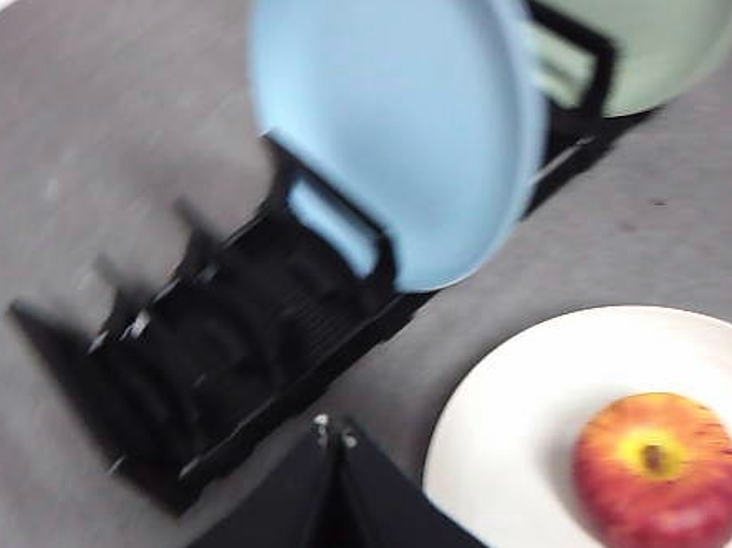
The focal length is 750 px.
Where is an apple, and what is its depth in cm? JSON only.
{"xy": [659, 471], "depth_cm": 30.2}
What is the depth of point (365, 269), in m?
0.429
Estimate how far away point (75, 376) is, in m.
0.381
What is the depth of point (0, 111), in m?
0.601
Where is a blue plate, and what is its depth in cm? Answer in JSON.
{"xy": [394, 65], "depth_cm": 39.3}
